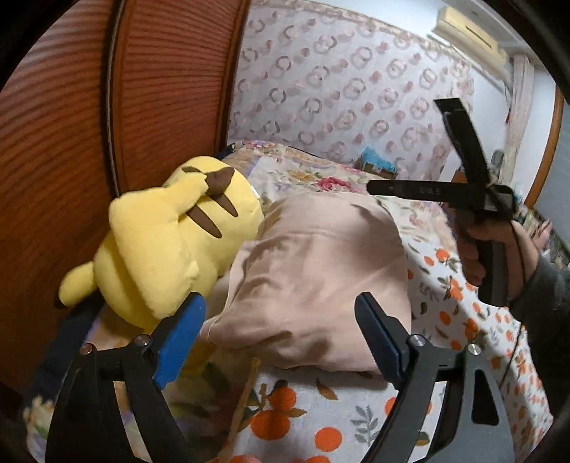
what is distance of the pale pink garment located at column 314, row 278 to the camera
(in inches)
6.6
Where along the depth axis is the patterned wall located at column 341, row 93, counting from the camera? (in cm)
151.3
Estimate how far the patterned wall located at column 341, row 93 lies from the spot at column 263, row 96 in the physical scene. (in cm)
68.1
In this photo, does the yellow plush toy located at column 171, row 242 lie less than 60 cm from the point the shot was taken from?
Yep.
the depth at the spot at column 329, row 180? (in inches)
41.3
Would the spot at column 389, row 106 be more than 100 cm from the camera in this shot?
Yep.
